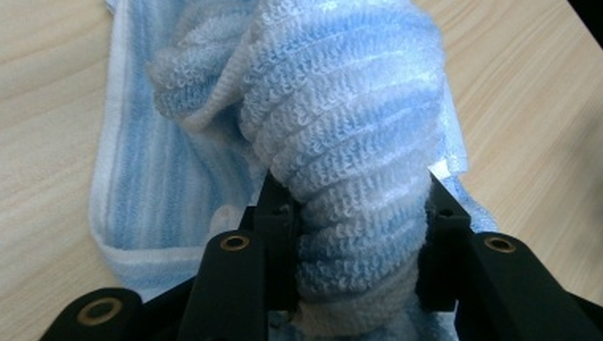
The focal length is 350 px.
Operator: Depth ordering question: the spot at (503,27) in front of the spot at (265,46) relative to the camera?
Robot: no
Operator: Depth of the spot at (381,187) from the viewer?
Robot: 7.7 cm
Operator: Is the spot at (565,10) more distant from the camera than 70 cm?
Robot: no
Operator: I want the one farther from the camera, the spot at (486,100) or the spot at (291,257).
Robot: the spot at (486,100)
